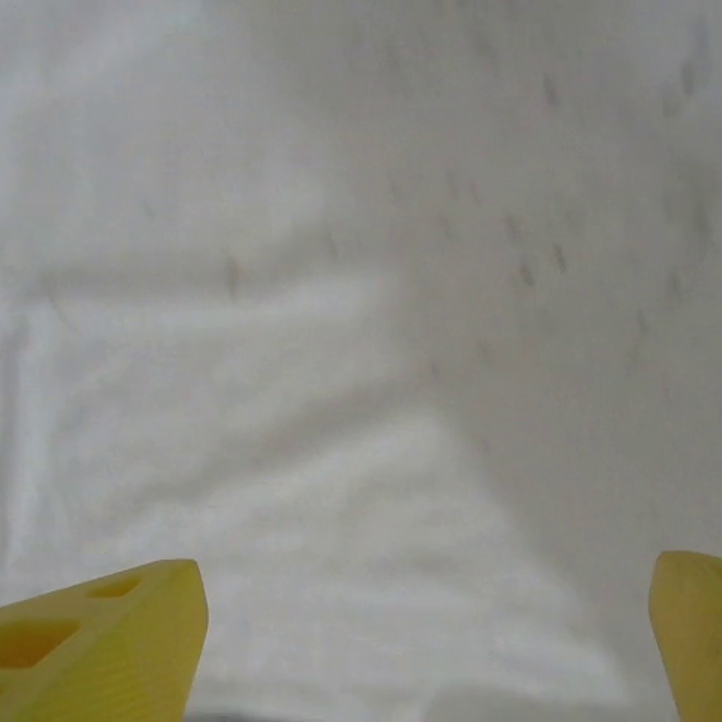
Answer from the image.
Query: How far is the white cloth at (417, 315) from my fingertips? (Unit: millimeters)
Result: 115
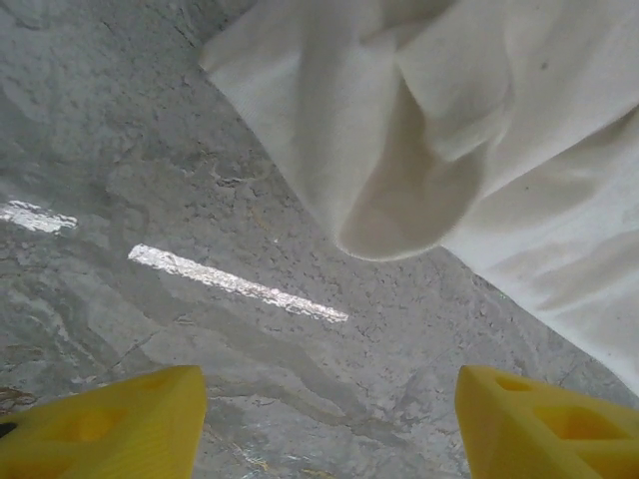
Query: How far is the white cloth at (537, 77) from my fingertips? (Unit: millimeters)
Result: 121
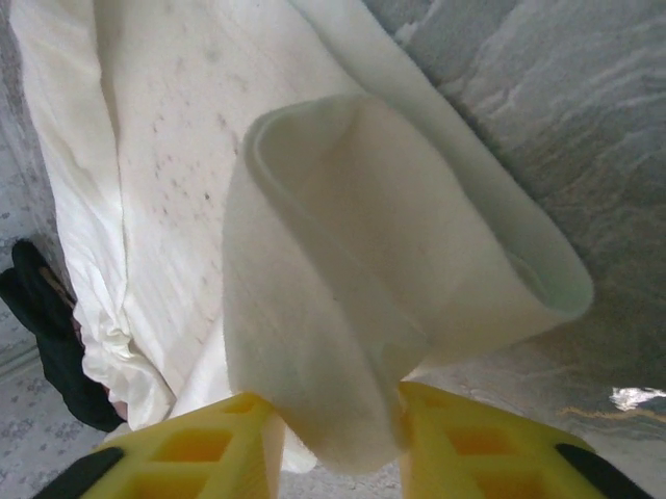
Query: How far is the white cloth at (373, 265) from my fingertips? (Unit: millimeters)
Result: 34
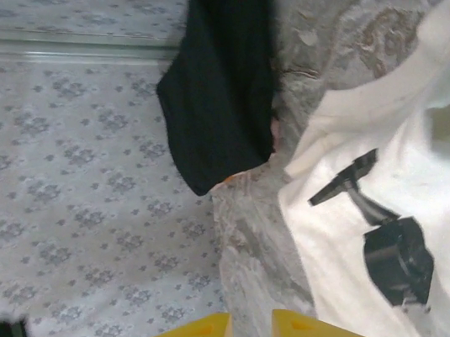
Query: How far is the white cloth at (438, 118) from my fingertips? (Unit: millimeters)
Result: 103
